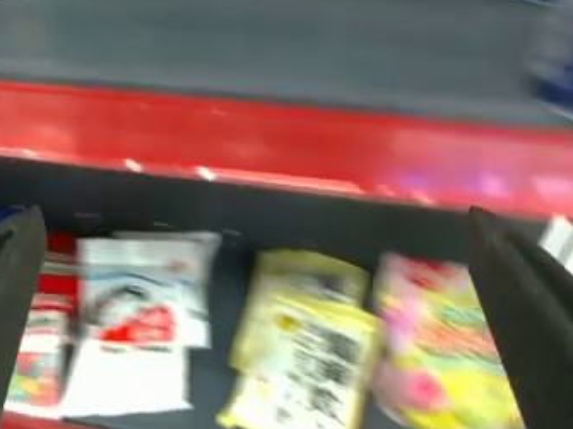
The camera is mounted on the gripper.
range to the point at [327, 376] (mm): 639
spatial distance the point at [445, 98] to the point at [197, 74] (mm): 124
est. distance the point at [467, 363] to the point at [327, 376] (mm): 152
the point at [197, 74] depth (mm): 297
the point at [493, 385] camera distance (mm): 573
